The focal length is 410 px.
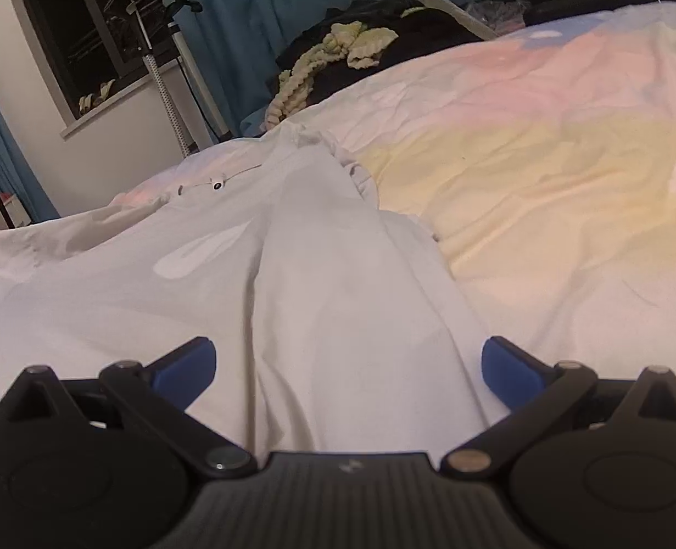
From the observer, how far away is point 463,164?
0.32 m

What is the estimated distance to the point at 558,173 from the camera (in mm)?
249

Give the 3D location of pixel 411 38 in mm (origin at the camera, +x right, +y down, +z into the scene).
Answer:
(204, -658, 1002)

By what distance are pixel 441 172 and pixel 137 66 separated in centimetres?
166.6

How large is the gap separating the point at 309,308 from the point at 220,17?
4.850ft

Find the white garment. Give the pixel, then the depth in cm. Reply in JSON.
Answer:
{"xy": [303, 273], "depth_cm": 21.8}

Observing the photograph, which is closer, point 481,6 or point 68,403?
point 68,403

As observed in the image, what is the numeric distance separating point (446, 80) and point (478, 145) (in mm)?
199

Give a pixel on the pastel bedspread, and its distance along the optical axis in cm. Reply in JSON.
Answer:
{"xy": [605, 190], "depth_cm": 21.6}

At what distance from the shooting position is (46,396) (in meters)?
0.07

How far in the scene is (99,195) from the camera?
1635 millimetres

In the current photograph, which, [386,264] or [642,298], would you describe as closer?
[642,298]

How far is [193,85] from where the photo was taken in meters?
1.13

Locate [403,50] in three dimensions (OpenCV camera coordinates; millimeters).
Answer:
(178, -616, 1002)

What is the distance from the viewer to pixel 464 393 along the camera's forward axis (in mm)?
146

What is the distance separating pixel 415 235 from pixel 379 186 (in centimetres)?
11.6

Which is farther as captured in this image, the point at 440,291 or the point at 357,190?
the point at 357,190

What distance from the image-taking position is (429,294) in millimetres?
203

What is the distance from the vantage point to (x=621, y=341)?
14.0cm
